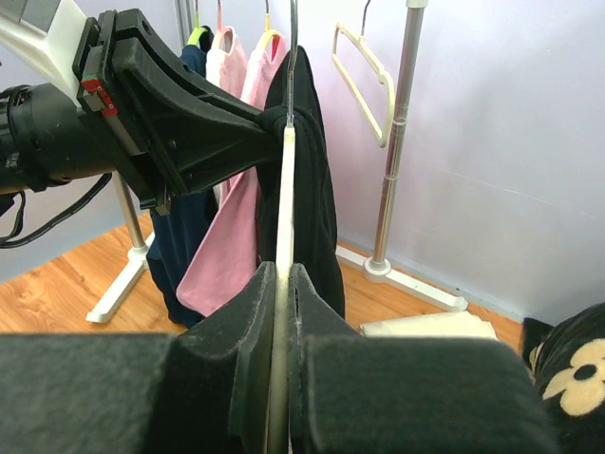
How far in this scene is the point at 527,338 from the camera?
0.661 meters

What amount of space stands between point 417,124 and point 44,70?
63.3 cm

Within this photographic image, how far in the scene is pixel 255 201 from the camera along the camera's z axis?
1.289 ft

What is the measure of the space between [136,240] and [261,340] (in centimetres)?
76.2

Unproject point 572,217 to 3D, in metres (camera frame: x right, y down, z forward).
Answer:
(0.441, -0.016, 0.601)

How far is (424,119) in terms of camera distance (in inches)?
26.59

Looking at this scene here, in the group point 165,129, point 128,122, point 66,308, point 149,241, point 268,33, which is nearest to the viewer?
point 128,122

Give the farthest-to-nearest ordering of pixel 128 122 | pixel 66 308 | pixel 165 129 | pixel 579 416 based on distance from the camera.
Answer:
pixel 66 308, pixel 579 416, pixel 165 129, pixel 128 122

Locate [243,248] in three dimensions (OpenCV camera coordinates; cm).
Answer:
(-6.5, 2.3, 40.5)

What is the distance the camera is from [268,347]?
96mm

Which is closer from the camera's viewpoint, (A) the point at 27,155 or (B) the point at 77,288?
(A) the point at 27,155

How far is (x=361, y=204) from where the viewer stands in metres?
0.854

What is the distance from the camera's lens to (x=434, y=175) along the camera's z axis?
0.713 meters

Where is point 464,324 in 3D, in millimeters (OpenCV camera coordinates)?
(296, 177, 674)

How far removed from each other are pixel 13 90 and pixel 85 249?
28.56 inches

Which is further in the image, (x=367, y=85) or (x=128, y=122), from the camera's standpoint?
(x=367, y=85)

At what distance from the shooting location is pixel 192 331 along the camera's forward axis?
0.264ft

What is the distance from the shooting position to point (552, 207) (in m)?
0.612

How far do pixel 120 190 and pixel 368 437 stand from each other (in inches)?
29.58

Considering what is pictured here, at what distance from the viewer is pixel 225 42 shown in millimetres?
500

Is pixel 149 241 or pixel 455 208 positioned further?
pixel 149 241

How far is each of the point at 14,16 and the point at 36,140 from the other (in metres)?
0.071

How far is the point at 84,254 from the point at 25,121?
2.368ft
